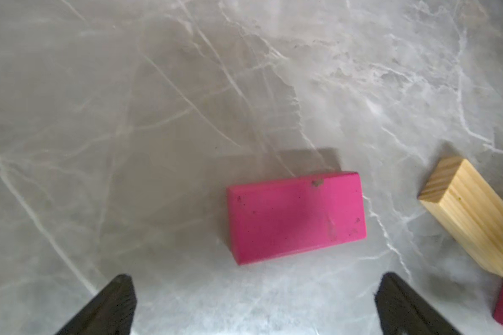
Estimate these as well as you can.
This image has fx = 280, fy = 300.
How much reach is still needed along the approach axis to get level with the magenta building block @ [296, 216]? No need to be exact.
3 centimeters
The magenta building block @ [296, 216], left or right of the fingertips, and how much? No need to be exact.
2 centimeters to the right
